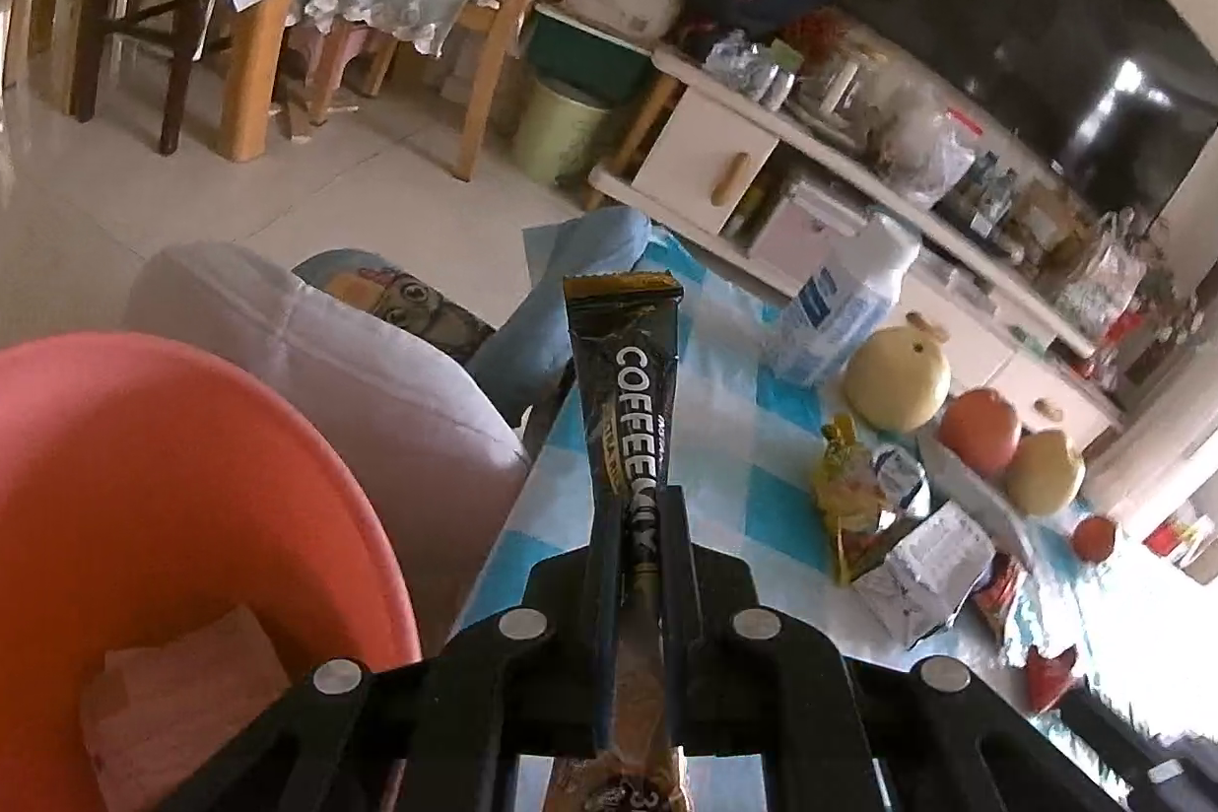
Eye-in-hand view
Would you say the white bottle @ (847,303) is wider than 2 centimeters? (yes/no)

Yes

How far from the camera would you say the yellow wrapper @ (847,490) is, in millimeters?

Approx. 324 millimeters

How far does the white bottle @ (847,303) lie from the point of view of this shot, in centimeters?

Approx. 38.5 centimeters

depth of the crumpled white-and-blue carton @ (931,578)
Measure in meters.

Approx. 0.296 meters

